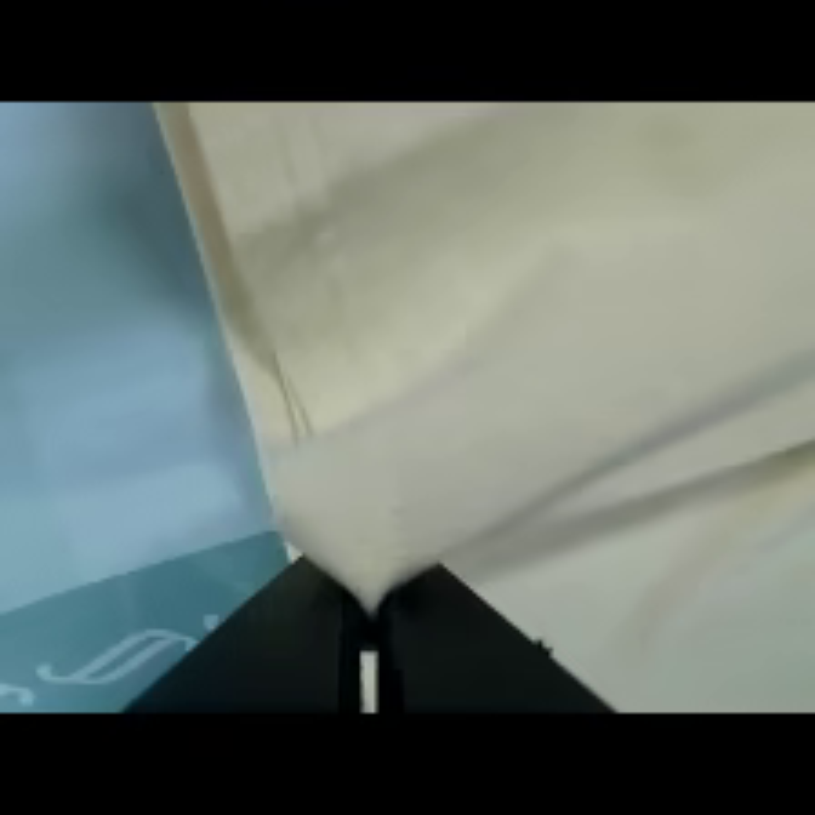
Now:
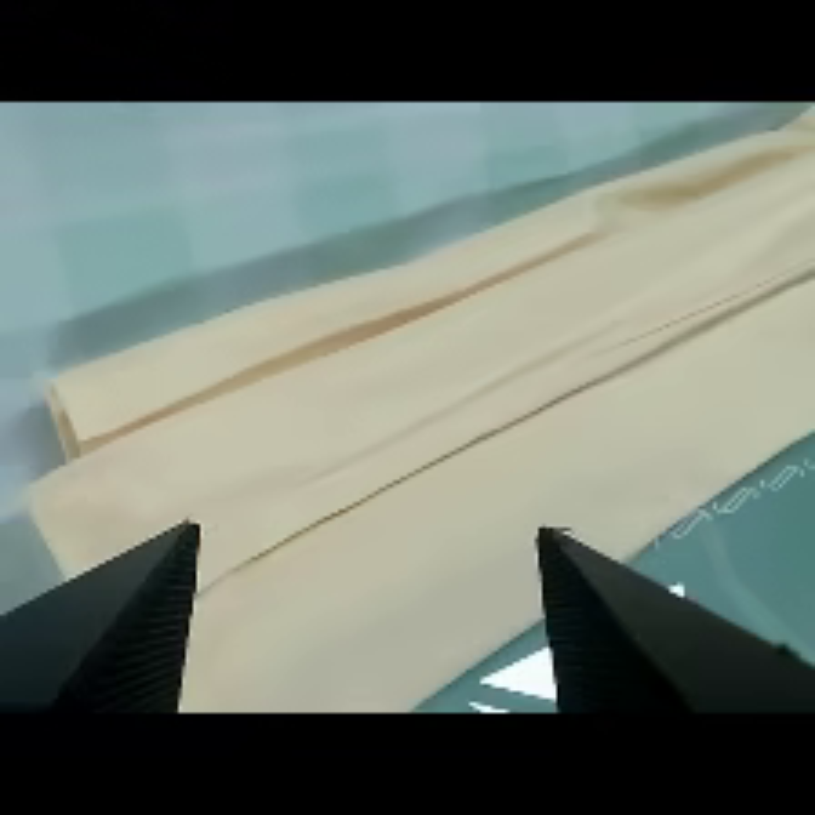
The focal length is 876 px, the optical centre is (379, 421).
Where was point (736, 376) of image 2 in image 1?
out of view
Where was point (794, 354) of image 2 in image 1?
out of view
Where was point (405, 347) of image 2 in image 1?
out of view
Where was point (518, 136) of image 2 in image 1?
out of view
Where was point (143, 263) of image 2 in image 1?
out of view
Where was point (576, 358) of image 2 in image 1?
out of view
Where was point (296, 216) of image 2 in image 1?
out of view
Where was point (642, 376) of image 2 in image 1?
out of view
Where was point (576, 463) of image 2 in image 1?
out of view
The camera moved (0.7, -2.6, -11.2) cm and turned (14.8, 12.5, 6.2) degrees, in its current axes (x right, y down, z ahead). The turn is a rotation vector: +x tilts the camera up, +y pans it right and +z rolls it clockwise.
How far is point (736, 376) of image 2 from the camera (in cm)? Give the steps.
Same point in image 1: out of view, so can't triangulate
Depth ~ 40.3 cm
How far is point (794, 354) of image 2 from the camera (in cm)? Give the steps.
Same point in image 1: out of view, so can't triangulate
Depth ~ 42.4 cm
